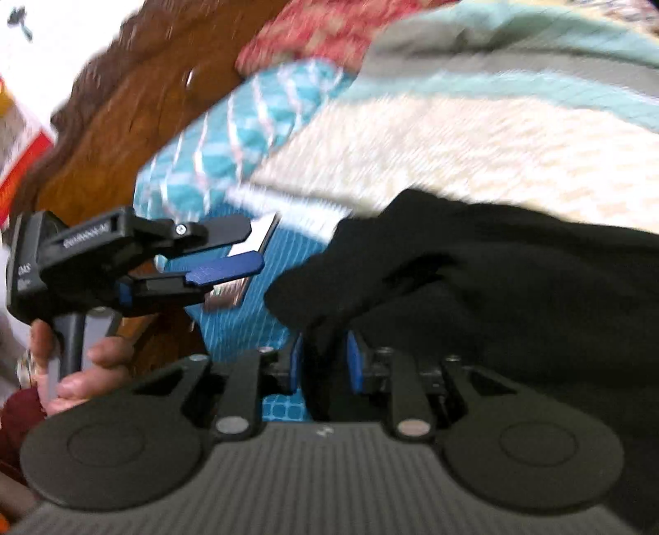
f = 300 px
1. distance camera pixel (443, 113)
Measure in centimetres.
43.5 centimetres.
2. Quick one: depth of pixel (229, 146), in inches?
24.4 inches.
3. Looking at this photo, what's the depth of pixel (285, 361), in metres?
0.095 metres.
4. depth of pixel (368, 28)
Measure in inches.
25.6 inches.
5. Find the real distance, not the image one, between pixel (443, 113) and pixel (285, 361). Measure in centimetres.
48.9 centimetres.
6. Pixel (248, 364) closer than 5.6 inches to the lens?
Yes.
